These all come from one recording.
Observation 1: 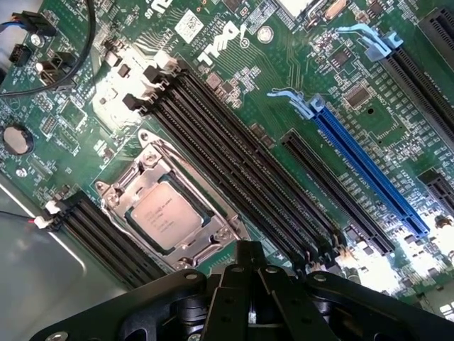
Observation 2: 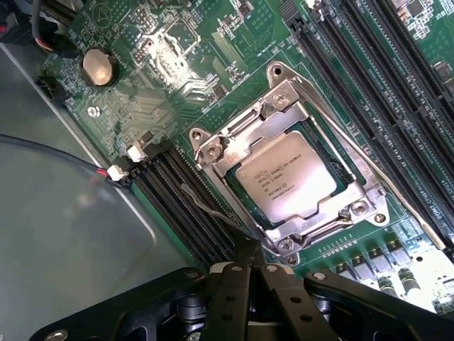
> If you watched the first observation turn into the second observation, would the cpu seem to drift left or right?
right
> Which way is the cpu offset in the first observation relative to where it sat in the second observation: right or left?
left
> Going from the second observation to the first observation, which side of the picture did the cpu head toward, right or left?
left
